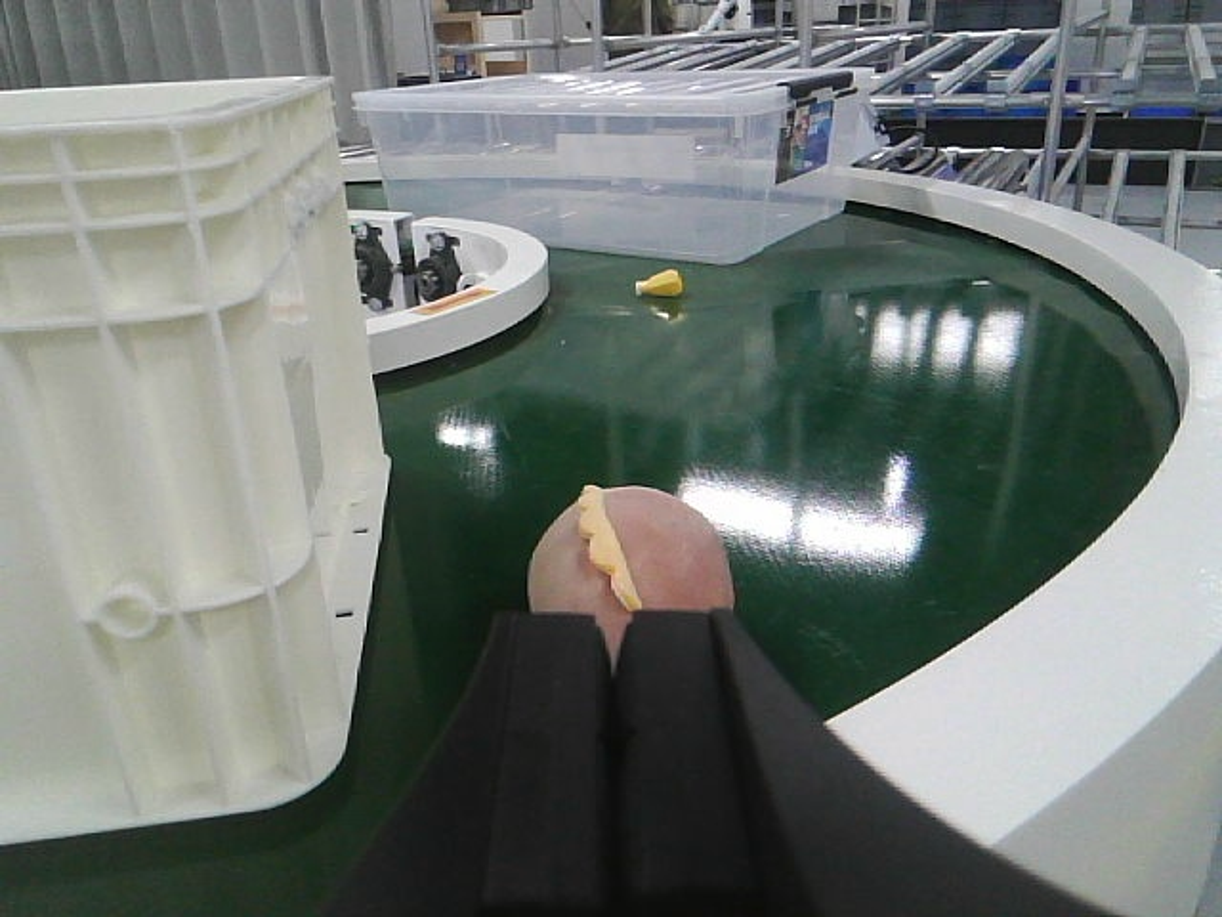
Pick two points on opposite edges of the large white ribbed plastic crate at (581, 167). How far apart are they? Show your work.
Real size ≈ 59.2 cm
Edges: (380, 167), (821, 167)
Size in the image = 821 − 380 = 441 px
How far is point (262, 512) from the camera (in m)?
0.30
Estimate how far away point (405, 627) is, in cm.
40.4
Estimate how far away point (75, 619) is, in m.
0.27
